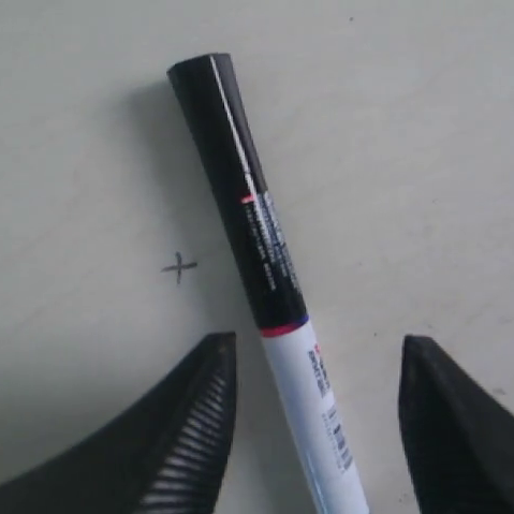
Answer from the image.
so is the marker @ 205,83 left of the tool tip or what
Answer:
Yes.
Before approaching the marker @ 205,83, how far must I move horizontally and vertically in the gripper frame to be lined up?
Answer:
Left by 3.0 cm, up by 6.1 cm.
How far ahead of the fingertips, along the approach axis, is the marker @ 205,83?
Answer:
3.6 cm.
